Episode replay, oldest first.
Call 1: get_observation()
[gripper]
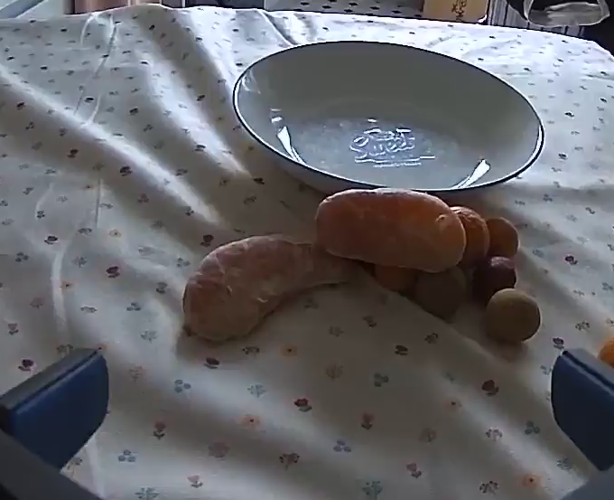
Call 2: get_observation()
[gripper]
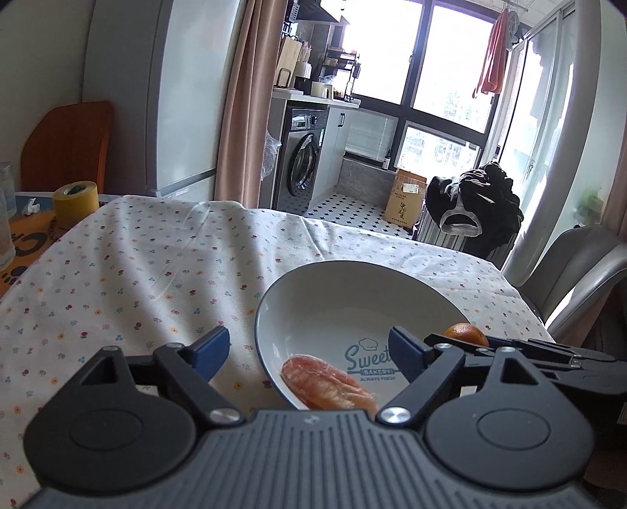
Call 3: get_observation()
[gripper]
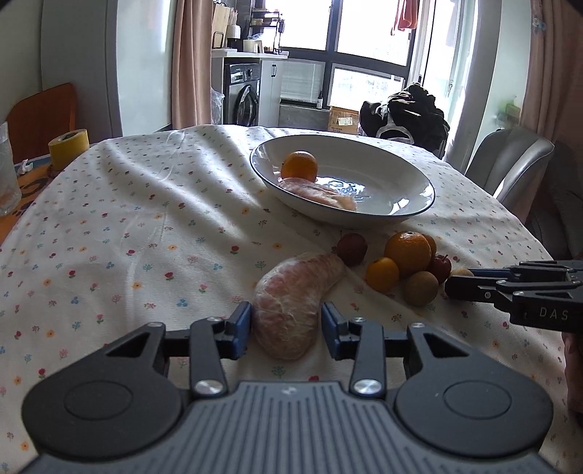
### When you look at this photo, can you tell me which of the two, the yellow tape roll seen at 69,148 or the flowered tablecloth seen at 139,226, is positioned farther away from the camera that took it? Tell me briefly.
The yellow tape roll, it's more distant.

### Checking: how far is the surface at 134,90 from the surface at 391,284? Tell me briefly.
Looks like 1041 millimeters.

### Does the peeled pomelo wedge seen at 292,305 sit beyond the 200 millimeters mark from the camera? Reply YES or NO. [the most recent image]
NO

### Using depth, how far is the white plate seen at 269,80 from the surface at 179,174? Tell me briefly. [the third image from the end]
About 100 millimeters, straight-line.

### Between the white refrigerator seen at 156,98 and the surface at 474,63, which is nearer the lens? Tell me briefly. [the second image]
The white refrigerator seen at 156,98 is closer to the camera.

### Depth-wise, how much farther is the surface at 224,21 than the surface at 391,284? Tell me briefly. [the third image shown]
The gap is 1055 millimeters.

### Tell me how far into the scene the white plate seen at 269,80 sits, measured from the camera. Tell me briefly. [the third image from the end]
Roughly 464 millimeters.

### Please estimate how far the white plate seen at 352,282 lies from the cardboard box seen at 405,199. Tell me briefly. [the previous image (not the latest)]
Around 2206 millimeters, point to point.

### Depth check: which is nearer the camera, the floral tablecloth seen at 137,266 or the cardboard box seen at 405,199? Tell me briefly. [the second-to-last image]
The floral tablecloth, I think.

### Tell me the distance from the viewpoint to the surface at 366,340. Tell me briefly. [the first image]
Around 321 millimeters.

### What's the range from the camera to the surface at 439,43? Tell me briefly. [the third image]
It's roughly 1378 millimeters from the lens.

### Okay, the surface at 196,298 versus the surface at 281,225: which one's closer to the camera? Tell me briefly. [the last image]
I'd say the surface at 196,298.

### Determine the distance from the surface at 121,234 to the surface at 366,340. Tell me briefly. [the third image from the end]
approx 150 millimeters

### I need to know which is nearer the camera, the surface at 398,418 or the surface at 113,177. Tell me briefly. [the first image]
The surface at 398,418 is in front.

